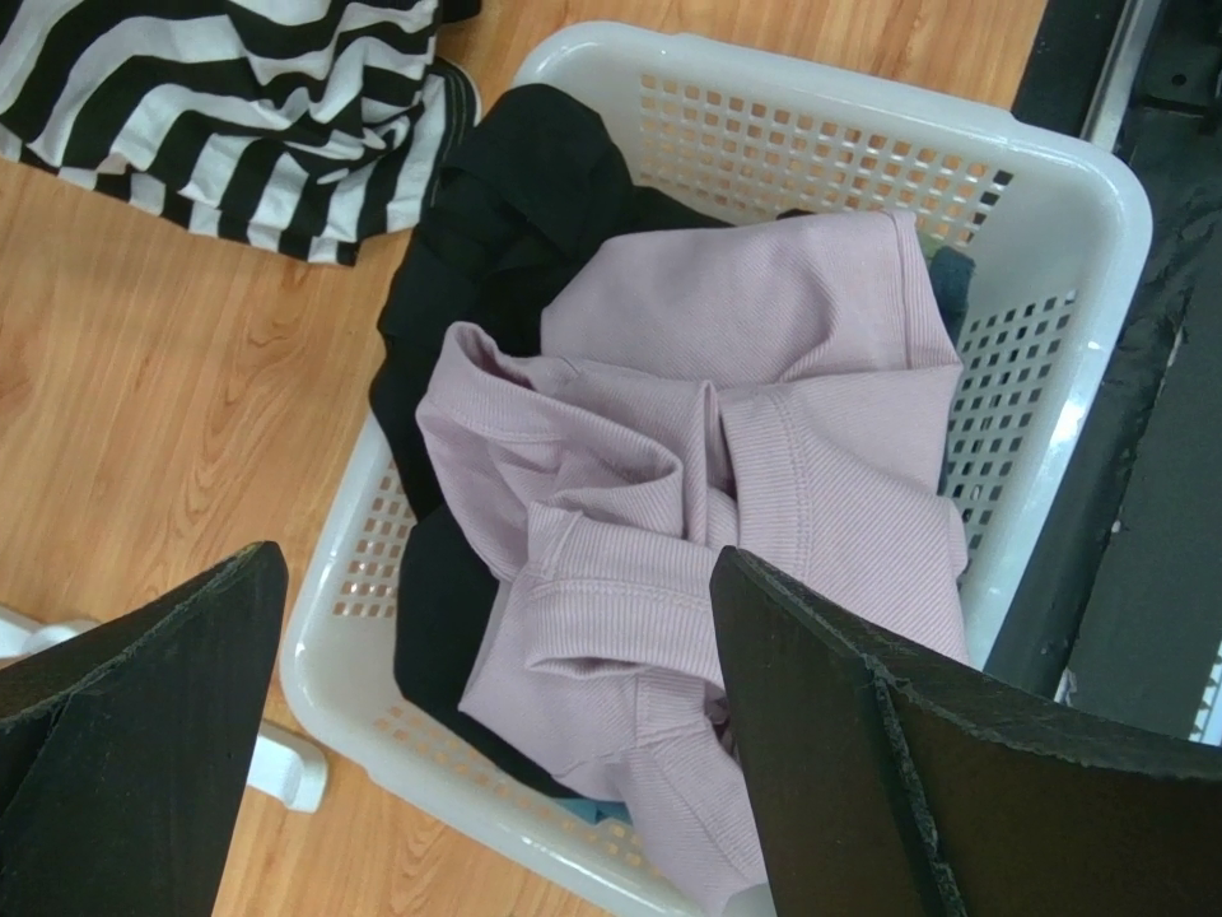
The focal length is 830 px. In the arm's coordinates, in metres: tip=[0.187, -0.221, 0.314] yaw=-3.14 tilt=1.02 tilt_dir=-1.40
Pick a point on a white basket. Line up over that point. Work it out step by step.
White basket: at (1091, 210)
Spot straight below the gripper: (599, 572)
Error right in the picture ≈ 0.180 m
Error up in the picture ≈ 0.141 m
Picture right, in the arm's axes = (cos(yaw), sin(yaw)) = (cos(-3.14), sin(-3.14)) = (-1.000, -0.002)
Picture up, in the arm's axes = (-sin(yaw), cos(yaw)) = (0.002, -1.000)
Move = error right · picture right + error up · picture up = 0.180 · (-1.000, -0.002) + 0.141 · (0.002, -1.000) = (-0.180, -0.141) m
New position = tip + move = (0.187, -0.221) + (-0.180, -0.141) = (0.007, -0.362) m
Length of the move = √((-0.180)² + (-0.141)²) = 0.229 m
Lined up before the move (within 0.02 m)? 0.229 ≥ 0.02, so no
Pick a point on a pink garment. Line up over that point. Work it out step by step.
Pink garment: at (747, 440)
Spot straight below the gripper: (599, 572)
Error right in the picture ≈ 0.047 m
Error up in the picture ≈ 0.045 m
Picture right, in the arm's axes = (cos(yaw), sin(yaw)) = (cos(-3.14), sin(-3.14)) = (-1.000, -0.002)
Picture up, in the arm's axes = (-sin(yaw), cos(yaw)) = (0.002, -1.000)
Move = error right · picture right + error up · picture up = 0.047 · (-1.000, -0.002) + 0.045 · (0.002, -1.000) = (-0.047, -0.045) m
New position = tip + move = (0.187, -0.221) + (-0.047, -0.045) = (0.140, -0.266) m
Length of the move = √((-0.047)² + (-0.045)²) = 0.065 m
Lined up before the move (within 0.02 m)? 0.065 ≥ 0.02, so no
